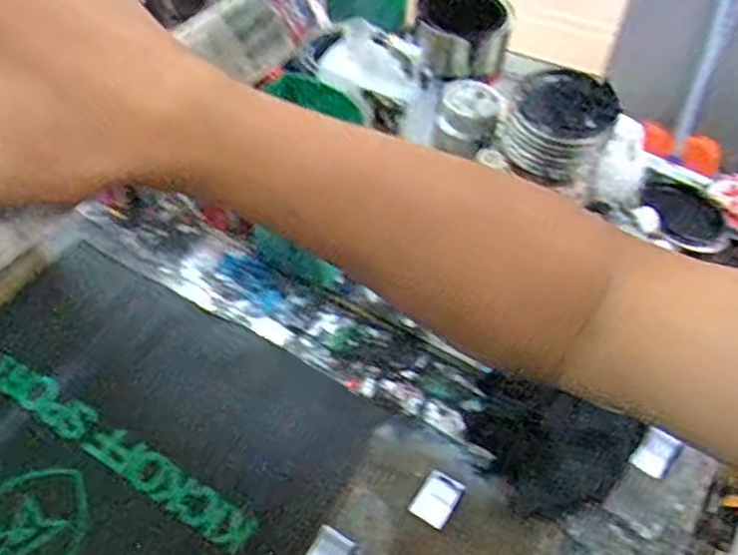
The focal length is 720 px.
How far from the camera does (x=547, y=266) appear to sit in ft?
1.104

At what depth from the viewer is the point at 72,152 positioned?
26.4cm

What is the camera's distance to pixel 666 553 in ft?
1.901

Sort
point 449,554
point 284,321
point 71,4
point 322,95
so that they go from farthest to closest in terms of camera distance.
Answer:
1. point 284,321
2. point 322,95
3. point 449,554
4. point 71,4

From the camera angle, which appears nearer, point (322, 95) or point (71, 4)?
point (71, 4)

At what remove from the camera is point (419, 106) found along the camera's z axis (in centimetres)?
62.2

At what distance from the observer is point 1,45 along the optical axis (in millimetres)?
243

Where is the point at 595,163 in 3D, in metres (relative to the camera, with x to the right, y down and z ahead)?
(0.229, -0.115, 0.727)

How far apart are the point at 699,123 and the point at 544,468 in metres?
1.703

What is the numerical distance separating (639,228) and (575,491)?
273 mm

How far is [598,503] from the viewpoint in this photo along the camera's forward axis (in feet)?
1.968

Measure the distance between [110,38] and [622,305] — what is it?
0.247m

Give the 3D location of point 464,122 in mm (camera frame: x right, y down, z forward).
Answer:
(97, -158, 733)

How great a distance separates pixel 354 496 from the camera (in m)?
0.592

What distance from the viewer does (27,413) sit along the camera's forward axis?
60.2 centimetres

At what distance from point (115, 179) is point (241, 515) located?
0.376 metres

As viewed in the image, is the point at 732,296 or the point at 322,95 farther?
the point at 322,95

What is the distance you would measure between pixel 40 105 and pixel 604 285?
9.79 inches

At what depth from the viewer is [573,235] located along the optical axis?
13.49 inches

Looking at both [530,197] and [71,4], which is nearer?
[71,4]

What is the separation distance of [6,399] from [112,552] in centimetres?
16.0

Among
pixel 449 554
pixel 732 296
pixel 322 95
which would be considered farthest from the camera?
pixel 322 95

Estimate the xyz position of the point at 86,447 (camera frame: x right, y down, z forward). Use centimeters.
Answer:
(-23.3, 14.0, 59.5)
